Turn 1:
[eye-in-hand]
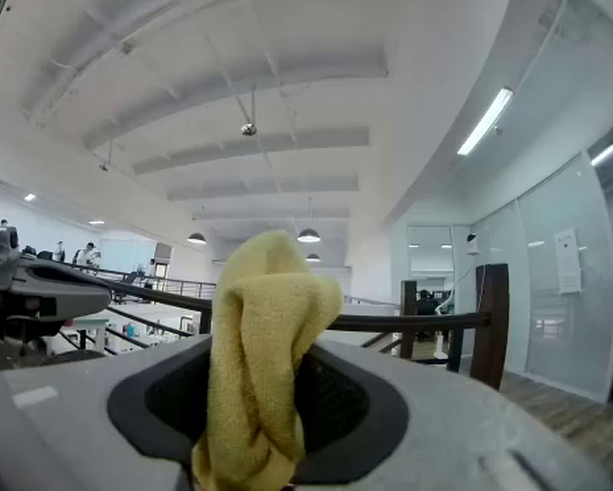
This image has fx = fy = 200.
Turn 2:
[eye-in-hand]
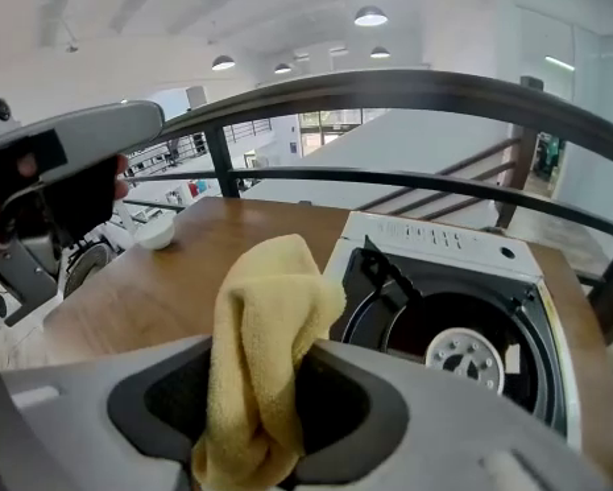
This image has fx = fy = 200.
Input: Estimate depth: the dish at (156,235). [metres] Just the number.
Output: 0.35
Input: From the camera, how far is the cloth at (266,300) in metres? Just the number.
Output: 0.07
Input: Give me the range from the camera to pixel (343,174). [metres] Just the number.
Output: 0.51
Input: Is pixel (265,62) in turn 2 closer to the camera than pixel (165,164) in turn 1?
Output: no
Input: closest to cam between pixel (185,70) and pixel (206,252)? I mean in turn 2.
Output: pixel (206,252)
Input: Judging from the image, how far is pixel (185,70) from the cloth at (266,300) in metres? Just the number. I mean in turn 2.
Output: 6.38
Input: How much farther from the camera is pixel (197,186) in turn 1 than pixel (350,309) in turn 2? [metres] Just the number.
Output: 4.52
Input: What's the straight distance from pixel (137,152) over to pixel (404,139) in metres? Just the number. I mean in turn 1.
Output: 4.93
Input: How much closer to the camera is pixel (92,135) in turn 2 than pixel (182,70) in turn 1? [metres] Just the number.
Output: 1.71
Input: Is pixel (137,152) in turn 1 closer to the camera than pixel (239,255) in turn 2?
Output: no
